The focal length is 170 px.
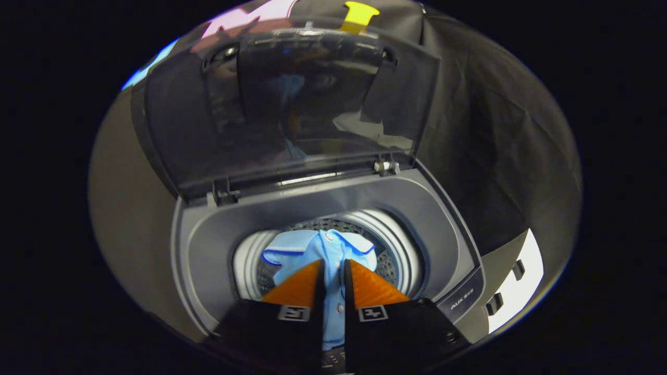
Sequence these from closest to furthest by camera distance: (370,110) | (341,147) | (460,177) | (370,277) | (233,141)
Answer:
(370,277)
(233,141)
(370,110)
(341,147)
(460,177)

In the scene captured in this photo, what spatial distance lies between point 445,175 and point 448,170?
32 millimetres

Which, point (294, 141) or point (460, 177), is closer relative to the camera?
point (294, 141)

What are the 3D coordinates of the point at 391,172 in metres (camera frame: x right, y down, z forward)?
(0.075, -0.034, 0.224)

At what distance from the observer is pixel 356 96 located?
0.175m

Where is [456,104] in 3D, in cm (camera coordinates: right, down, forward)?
(46.6, -40.2, 44.5)

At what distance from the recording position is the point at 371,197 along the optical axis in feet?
0.782

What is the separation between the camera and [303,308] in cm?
6.5

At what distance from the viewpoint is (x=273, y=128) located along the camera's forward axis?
0.177 m

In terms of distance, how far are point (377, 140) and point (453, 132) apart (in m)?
0.537

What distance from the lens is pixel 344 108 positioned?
185 millimetres

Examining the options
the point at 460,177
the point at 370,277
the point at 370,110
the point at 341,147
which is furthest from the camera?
the point at 460,177

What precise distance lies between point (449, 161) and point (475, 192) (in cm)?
18.9

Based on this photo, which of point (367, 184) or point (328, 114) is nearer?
point (328, 114)

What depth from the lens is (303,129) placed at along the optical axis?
192 millimetres

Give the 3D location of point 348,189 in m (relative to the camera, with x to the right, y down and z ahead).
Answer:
(0.015, -0.008, 0.215)

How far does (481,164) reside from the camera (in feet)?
1.515

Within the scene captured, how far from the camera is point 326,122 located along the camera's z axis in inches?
7.64

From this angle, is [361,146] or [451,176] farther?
[451,176]

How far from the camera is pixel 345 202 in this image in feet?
0.760

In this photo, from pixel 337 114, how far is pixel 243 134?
0.385 ft

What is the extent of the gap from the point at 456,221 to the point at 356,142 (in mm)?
194

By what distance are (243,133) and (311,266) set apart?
0.180 meters
